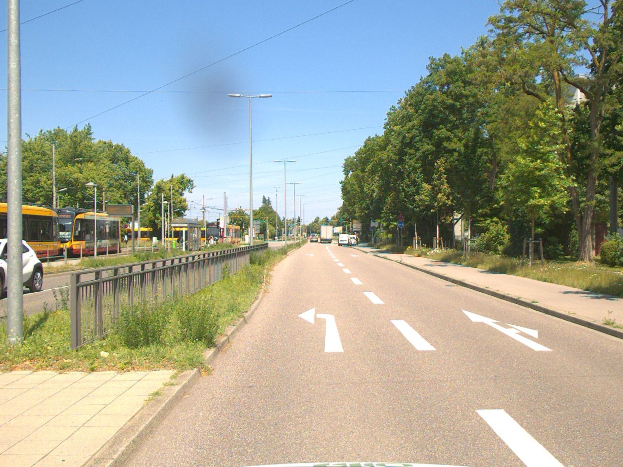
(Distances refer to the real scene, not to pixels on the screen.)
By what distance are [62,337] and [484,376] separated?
543cm

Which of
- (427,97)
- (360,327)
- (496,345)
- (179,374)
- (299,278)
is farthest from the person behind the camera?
(427,97)

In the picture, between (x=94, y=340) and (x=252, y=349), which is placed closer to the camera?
(x=94, y=340)

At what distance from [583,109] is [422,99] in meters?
23.2

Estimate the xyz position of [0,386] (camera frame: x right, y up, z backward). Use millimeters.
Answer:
(-2981, -1400, -6137)

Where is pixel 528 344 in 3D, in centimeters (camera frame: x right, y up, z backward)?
(313, -153, -900)

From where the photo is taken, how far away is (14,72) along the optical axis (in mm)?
7604

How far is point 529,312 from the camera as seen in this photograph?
12962 mm

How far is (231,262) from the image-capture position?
21.2 m

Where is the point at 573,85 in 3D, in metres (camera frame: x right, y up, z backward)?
(11.40, 6.12, -27.02)

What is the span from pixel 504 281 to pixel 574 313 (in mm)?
7899

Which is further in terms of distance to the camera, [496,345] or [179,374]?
[496,345]

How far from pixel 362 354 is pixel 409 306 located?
242 inches

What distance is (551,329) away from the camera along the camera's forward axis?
10525 mm

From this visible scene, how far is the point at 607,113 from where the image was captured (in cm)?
3017

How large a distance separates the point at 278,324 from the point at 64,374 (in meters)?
4.95

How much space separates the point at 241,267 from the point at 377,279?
495 centimetres

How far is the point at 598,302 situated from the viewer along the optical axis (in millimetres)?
13524

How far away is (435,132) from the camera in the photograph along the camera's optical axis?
1993 inches

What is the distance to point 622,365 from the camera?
7.54 m

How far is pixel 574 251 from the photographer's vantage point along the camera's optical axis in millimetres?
30485

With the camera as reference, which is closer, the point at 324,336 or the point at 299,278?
the point at 324,336

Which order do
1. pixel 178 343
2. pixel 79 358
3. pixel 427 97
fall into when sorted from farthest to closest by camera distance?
pixel 427 97
pixel 178 343
pixel 79 358
